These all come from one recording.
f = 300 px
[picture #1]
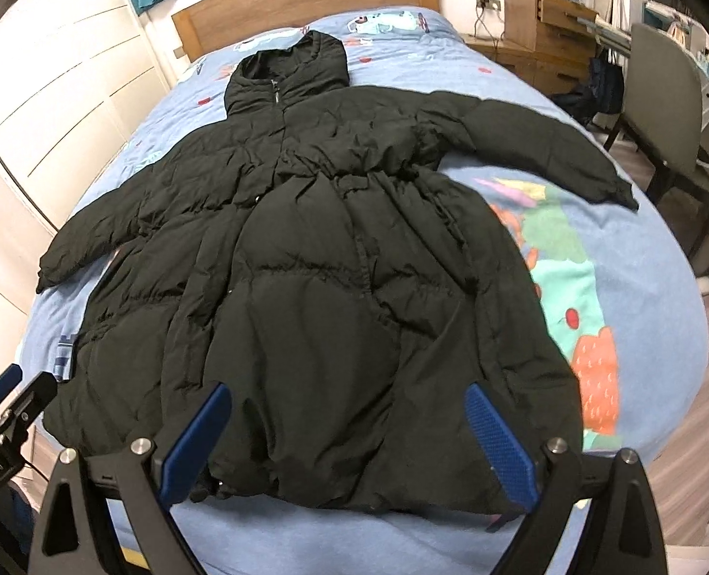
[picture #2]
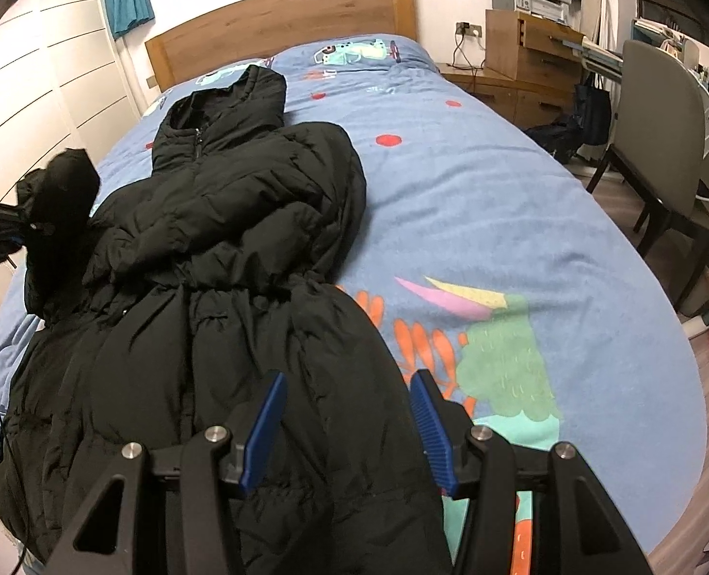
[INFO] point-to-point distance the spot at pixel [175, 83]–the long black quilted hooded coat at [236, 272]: 190 cm.
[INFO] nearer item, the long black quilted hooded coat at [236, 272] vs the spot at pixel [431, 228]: The long black quilted hooded coat at [236, 272].
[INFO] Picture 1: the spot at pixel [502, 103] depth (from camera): 36 cm.
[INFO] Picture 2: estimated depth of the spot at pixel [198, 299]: 23 cm.
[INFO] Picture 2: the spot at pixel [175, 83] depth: 125 cm.
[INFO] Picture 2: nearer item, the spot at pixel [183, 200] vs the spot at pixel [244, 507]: The spot at pixel [244, 507].
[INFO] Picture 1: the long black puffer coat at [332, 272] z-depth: 23 cm.
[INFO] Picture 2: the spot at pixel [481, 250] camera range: 27 cm.
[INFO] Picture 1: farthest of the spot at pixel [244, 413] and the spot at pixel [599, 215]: The spot at pixel [599, 215].
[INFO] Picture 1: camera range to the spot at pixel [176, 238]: 29 cm.
